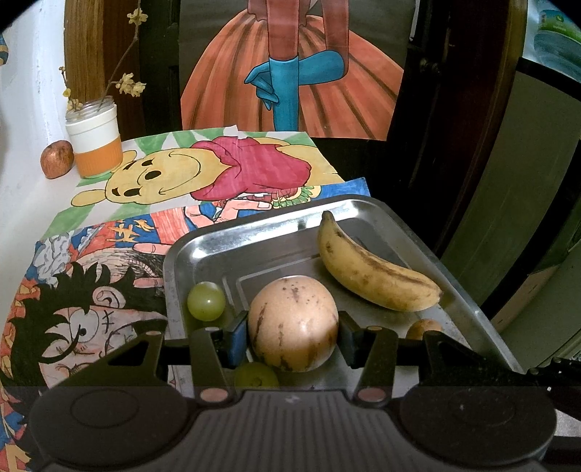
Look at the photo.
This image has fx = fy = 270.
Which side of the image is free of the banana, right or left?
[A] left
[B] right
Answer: [A]
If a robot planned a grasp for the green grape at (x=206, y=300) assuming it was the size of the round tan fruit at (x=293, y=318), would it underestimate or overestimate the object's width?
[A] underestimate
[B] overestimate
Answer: [B]
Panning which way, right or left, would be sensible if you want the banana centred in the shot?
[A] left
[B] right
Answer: [B]
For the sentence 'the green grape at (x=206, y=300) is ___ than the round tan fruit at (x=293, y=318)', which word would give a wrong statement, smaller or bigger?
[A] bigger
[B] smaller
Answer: [A]
